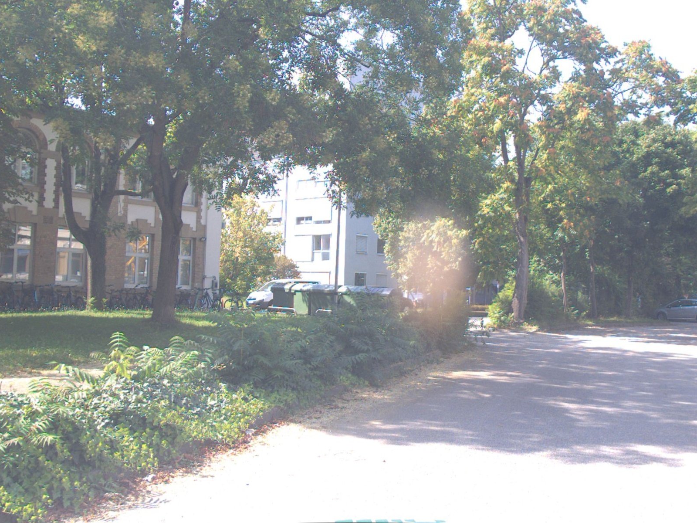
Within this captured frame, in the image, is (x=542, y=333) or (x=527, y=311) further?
(x=527, y=311)

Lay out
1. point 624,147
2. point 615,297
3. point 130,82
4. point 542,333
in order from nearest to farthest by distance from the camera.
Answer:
point 130,82 < point 542,333 < point 624,147 < point 615,297

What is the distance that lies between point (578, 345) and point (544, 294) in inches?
388

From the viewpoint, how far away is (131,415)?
17.5 feet

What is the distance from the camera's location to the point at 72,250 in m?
28.6

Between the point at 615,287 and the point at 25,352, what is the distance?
41.4m

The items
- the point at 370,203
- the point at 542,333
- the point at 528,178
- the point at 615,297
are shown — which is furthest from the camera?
the point at 615,297

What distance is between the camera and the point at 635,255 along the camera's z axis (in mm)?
37032

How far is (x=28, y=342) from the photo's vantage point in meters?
12.4

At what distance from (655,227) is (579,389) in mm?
27516

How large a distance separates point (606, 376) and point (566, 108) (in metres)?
17.4

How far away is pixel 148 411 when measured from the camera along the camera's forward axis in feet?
17.8

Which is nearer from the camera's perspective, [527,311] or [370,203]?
[370,203]

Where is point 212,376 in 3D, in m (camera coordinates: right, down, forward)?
(-1.52, 1.23, 7.91)

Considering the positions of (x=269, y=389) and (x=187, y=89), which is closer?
(x=269, y=389)

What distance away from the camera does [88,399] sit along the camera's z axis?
519cm

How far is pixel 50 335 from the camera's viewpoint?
46.5 ft

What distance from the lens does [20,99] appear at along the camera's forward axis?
8.41 metres

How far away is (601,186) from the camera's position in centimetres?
2721

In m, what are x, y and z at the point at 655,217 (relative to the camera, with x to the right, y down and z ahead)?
(15.93, -2.17, 36.37)

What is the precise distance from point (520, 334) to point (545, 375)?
498 inches

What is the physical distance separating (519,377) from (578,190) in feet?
67.4

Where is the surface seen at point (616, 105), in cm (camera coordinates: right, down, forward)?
(1067, -593, 2791)
